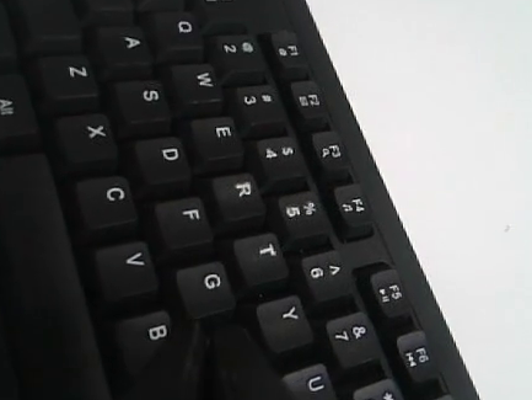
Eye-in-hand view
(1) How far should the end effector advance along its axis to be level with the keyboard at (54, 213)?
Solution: 4.2 cm
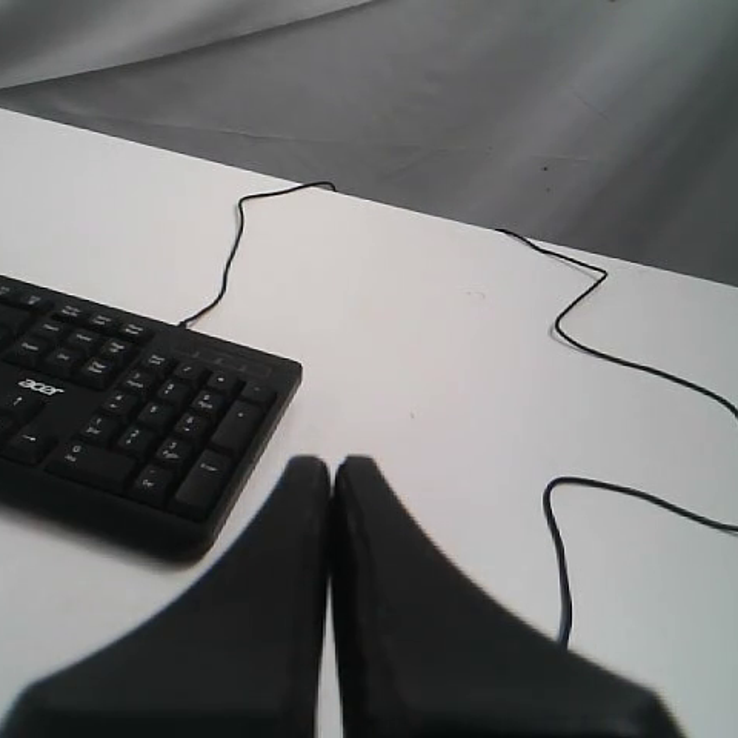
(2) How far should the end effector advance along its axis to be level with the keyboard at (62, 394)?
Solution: 24.1 cm
